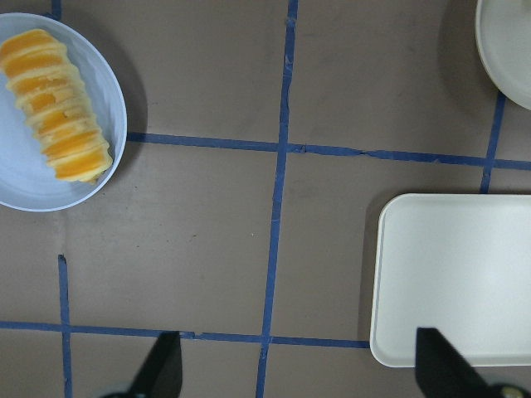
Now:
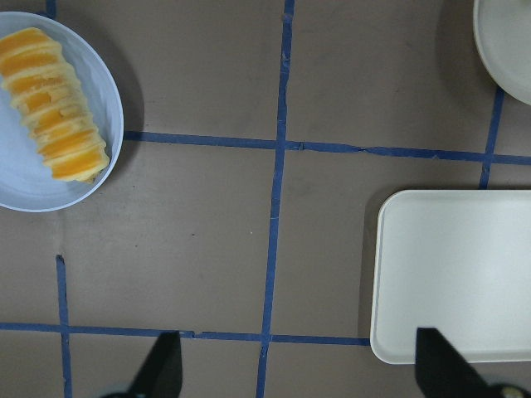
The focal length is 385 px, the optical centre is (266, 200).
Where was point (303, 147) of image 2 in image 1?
[305, 150]
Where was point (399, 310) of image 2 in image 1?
[399, 313]
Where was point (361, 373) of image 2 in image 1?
[360, 376]
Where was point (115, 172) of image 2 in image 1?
[118, 173]
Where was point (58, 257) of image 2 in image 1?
[60, 257]
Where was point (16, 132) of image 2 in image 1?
[20, 132]
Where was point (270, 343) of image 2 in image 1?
[270, 345]
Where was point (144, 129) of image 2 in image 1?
[147, 131]
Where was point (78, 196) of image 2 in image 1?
[81, 196]
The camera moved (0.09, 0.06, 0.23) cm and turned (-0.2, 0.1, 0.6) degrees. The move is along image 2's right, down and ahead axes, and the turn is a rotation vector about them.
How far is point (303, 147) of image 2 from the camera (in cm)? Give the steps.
In image 1: (305, 150)
Lens distortion: small
With the camera's turn undone = (305, 150) rotated by (0.2, -0.1, -0.6) degrees = (304, 148)
Parallax in x = 304 - 303 = 1 px, too small to triangulate
Depth by eye ≈ 42.8 cm
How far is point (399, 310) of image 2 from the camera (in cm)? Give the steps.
In image 1: (399, 313)
Lens distortion: small
With the camera's turn undone = (399, 313) rotated by (0.2, -0.1, -0.6) degrees = (399, 310)
Parallax in x = 399 - 399 = 0 px, too small to triangulate
Depth by eye ≈ 47.3 cm
